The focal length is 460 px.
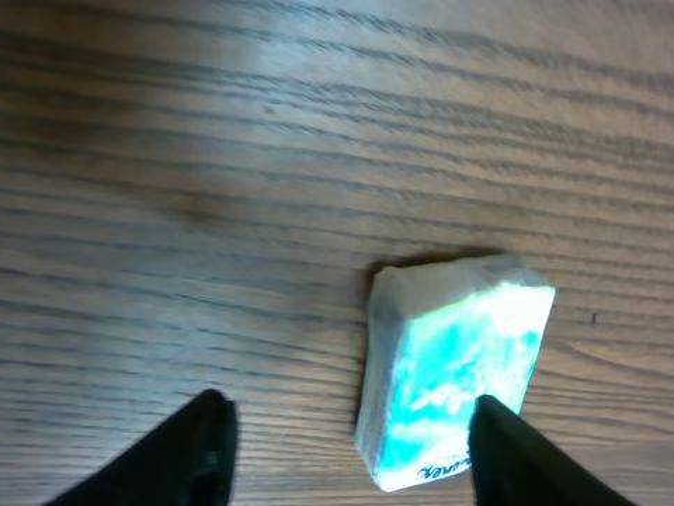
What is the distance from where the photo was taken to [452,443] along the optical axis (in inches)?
5.53

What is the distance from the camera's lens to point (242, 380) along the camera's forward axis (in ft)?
0.475

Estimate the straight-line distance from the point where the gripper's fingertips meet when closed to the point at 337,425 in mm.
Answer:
76

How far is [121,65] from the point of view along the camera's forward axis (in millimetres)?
100

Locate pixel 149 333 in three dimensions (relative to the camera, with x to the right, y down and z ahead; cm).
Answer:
(-5.3, 2.3, 12.9)

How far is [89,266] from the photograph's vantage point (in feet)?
0.382

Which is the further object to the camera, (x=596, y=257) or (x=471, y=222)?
(x=596, y=257)

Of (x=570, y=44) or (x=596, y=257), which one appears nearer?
(x=570, y=44)

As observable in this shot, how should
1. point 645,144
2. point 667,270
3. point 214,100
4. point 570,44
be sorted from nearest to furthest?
point 214,100
point 570,44
point 645,144
point 667,270

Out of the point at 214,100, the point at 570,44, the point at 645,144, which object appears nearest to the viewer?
the point at 214,100

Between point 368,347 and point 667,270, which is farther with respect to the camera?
point 667,270

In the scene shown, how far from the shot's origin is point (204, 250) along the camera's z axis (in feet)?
0.405

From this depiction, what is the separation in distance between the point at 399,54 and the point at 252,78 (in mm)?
38

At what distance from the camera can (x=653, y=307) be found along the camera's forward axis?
19.2 cm

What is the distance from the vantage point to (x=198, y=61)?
0.342 ft

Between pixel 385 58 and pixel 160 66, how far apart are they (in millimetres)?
54

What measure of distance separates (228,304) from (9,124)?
6.7 cm

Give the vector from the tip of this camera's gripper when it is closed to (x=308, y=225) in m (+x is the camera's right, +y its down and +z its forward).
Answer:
(-0.009, -0.042, 0.034)

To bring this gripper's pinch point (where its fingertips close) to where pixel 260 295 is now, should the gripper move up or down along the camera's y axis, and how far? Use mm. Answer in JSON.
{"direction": "up", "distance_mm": 21}

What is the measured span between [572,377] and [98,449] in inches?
7.25

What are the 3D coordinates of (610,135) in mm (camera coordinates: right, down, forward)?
(90, -39, 147)

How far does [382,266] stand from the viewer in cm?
14.2

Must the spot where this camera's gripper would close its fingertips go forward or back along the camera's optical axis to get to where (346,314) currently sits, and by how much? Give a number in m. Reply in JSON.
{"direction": "forward", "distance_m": 0.051}

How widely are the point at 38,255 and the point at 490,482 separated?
4.44 inches

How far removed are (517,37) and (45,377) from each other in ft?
0.523

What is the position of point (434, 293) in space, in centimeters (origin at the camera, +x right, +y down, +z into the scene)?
(2.7, 1.1, 12.4)

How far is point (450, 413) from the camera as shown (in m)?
0.135
